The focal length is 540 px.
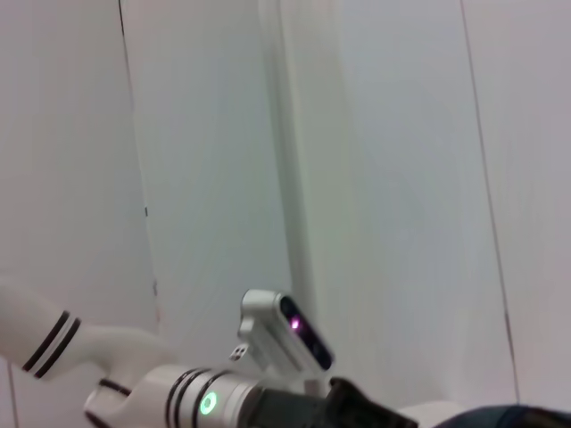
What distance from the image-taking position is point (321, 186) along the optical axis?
1.255 metres

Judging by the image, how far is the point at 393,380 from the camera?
1.013 meters

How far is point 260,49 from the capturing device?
1.507 m

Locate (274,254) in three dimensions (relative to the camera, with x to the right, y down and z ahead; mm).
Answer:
(-48, 108, 1523)

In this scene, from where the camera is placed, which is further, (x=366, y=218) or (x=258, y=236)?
(x=258, y=236)

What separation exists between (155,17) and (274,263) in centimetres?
75.2

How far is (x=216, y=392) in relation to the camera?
0.386 meters

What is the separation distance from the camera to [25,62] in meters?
1.458

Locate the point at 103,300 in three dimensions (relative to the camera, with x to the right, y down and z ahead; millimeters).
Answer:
(-515, 232, 1493)

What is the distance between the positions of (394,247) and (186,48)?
2.918ft

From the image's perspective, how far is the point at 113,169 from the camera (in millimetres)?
1492

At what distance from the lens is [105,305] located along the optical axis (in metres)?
1.494

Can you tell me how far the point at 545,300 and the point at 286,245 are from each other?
0.946 m

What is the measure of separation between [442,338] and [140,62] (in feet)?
3.621

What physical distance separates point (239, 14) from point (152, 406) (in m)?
1.285

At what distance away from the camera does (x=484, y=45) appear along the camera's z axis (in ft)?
2.217

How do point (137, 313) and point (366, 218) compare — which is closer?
point (366, 218)

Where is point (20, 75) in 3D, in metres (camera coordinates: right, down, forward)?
(-0.725, -0.378, 1.457)

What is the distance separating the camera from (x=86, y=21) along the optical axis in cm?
147.4

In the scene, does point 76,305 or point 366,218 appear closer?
point 366,218

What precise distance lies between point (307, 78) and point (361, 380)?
690 millimetres
